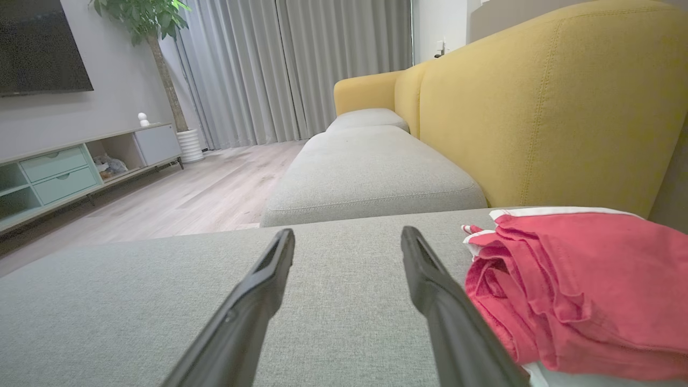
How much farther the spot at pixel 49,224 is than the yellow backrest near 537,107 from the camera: 126.4 centimetres.
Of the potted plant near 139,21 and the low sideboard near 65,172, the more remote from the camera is the potted plant.
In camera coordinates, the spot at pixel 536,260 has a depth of 19.0 centimetres.
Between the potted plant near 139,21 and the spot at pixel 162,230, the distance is 244.2 centimetres.
